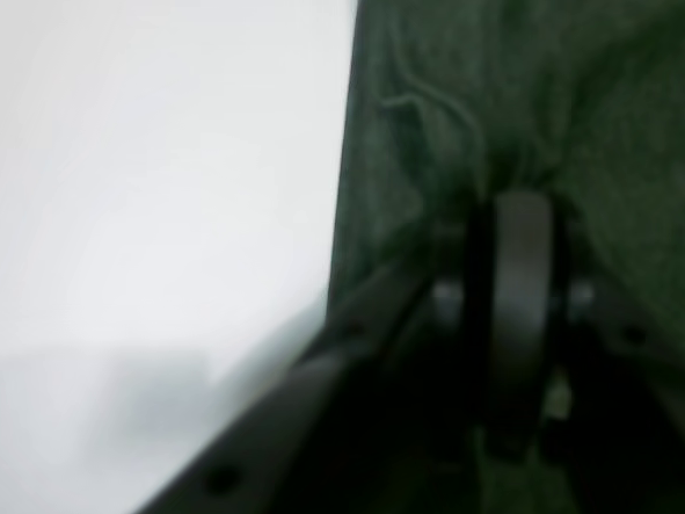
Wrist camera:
**Question:** Checking: how far is the point at x=97, y=381 from my camera right now?
[A] 27 centimetres
[B] 7 centimetres
[C] 14 centimetres
[D] 54 centimetres
**Answer:** C

**Question:** Depth of the point at x=279, y=84 from the viewer?
[A] 13 centimetres
[B] 34 centimetres
[C] 21 centimetres
**Answer:** A

**Question:** Tell me the distance from the viewpoint to the point at x=310, y=36.
[A] 4 centimetres
[B] 8 centimetres
[C] 13 centimetres
**Answer:** C

**Question:** I want to know how far the point at x=658, y=35 is from the camera.
[A] 17 centimetres
[B] 35 centimetres
[C] 24 centimetres
[D] 12 centimetres
**Answer:** D

